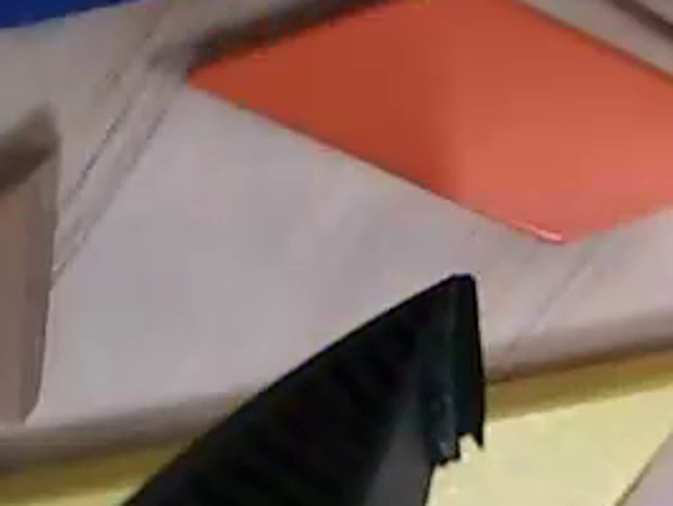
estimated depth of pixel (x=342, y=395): 0.11 metres
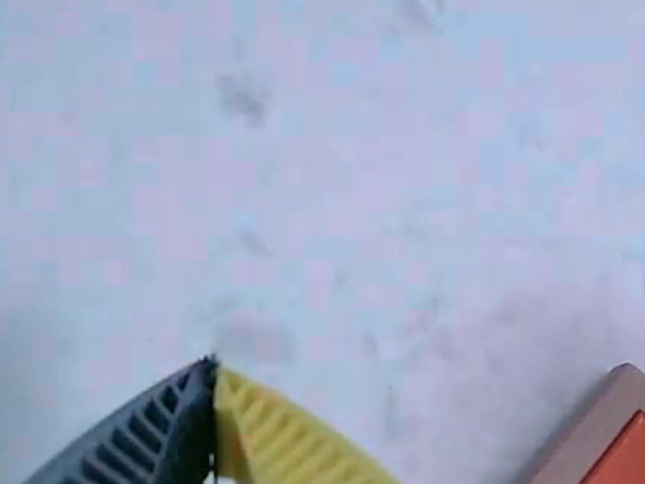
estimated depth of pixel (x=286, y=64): 0.24 metres
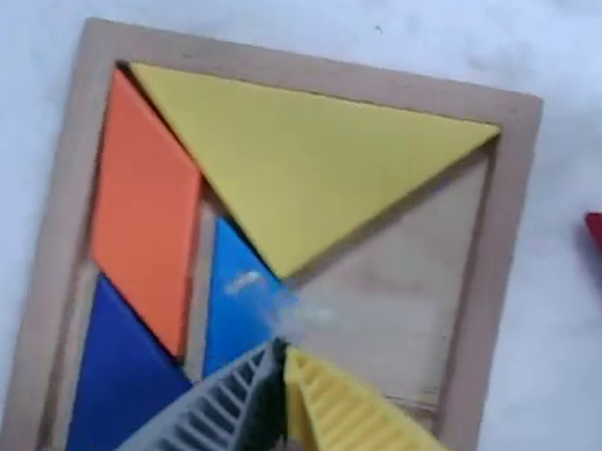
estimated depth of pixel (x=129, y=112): 0.15 metres
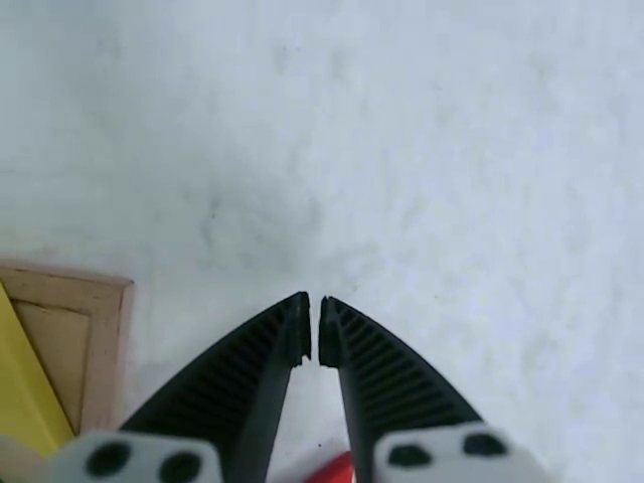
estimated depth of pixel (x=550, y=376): 0.15 metres
